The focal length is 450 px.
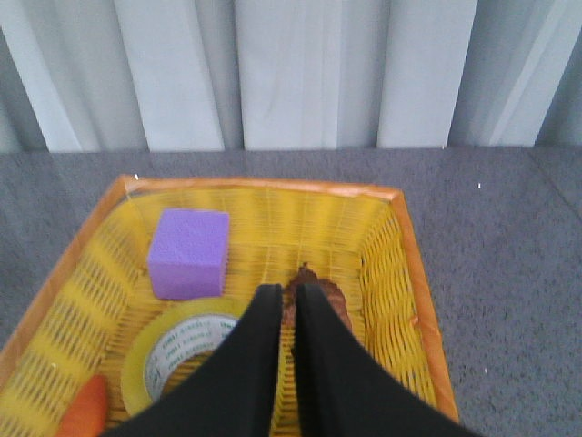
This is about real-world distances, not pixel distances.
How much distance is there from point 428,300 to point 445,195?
22.9 centimetres

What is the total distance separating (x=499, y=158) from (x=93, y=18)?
526 mm

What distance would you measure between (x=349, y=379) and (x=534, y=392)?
1.180 ft

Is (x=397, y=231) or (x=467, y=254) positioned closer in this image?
(x=397, y=231)

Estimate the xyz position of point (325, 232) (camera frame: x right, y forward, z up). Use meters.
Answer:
(0.038, 0.453, -0.025)

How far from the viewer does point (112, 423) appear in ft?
1.06

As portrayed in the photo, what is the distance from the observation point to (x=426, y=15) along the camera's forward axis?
1.616ft

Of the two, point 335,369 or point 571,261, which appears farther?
point 571,261

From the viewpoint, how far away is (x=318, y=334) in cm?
8.6

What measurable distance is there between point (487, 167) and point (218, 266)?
391mm

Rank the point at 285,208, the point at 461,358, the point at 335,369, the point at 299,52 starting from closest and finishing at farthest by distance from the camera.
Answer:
the point at 335,369 < the point at 461,358 < the point at 285,208 < the point at 299,52

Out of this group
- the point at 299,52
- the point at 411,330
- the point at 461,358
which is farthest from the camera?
the point at 299,52

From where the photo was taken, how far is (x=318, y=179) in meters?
0.56

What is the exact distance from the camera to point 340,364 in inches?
2.97

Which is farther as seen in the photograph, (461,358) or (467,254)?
(467,254)

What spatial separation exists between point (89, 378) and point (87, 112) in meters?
0.39

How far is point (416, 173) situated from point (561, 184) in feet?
0.57

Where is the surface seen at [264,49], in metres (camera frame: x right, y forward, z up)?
(-0.027, 0.511, 0.180)

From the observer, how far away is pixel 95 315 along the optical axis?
1.198 feet

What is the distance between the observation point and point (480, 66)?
560mm

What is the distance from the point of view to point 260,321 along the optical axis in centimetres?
9.1

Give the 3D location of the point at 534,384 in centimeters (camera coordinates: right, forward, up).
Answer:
(19.7, 36.1, -14.1)

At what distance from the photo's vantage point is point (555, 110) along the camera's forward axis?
0.61m
